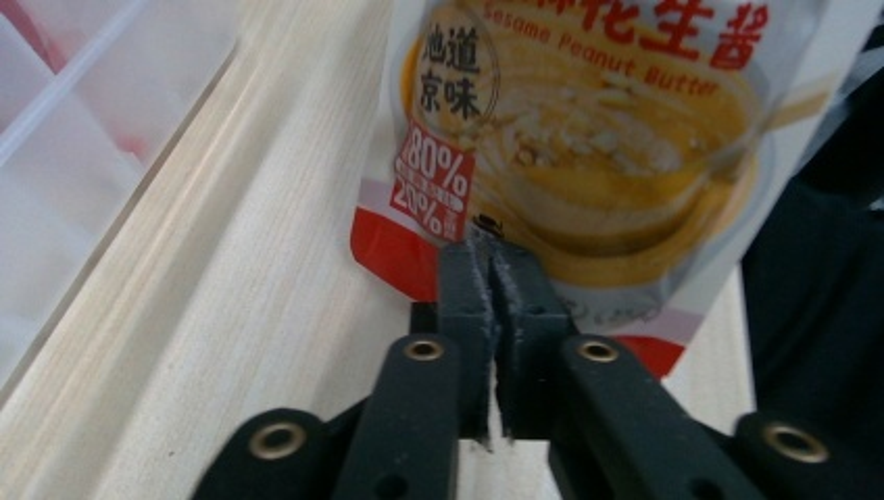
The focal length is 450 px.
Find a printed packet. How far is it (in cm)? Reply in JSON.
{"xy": [572, 136], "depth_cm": 9.7}
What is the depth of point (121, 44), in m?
0.111
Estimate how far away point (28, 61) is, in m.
0.099
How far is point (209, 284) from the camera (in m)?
0.136
